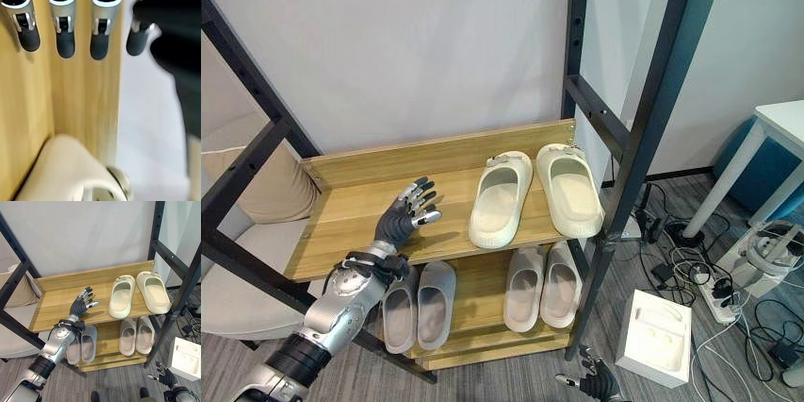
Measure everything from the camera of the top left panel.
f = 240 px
distance from camera to point [193, 127], in millimetres? No need to be exact.
I'd estimate 64mm.
I'd like the distance from the camera to point [110, 11]. I need it in millimetres. No need to be exact.
I'd estimate 114mm.
From where this photo was taken, how far away is point [137, 7], in millimetres? No need to be exact.
Estimated at 60mm.
Check which of point [170, 79] and point [184, 114] is farther from the camera.
Point [170, 79], I'd say.
Point [192, 77] is how far from the camera, in millimetres? No need to be exact.
It's about 54mm away.
i need the depth for point [178, 79]
I need it in millimetres. No need to be exact.
About 59mm.
What's the length of the vector from point [110, 11] to point [184, 114], in millimetres? No need to be exact.
Looks like 69mm.
I want to know how far point [170, 79] is from point [193, 127]. I need it in millimetres. No need to be exact.
I get 287mm.
